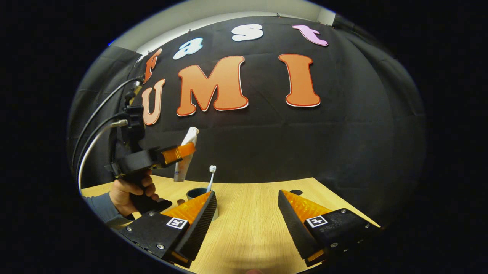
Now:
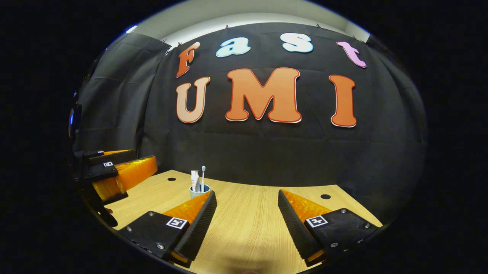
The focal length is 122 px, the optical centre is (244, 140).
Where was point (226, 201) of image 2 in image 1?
hidden
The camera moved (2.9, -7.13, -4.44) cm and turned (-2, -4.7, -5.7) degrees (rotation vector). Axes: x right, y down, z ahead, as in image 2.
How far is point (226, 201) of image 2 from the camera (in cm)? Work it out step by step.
Match in image 1: hidden, so can't triangulate
Depth by eye ≈ 45.4 cm
